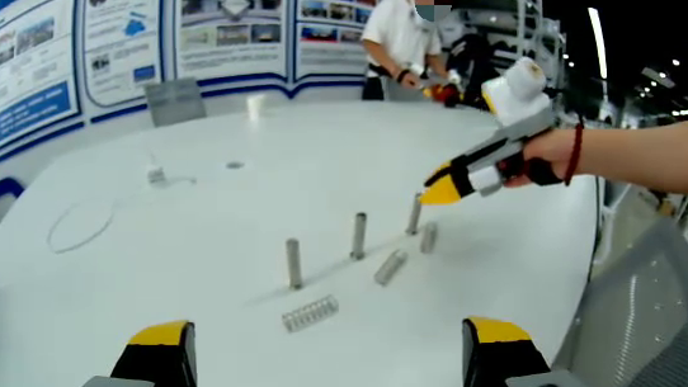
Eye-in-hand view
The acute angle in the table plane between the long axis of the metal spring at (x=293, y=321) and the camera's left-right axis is 34 deg.
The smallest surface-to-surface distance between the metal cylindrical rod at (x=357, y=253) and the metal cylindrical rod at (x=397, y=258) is 2.9 cm.
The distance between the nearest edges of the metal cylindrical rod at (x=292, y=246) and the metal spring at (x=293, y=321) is 2.8 cm.
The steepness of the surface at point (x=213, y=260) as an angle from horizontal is 0 deg.
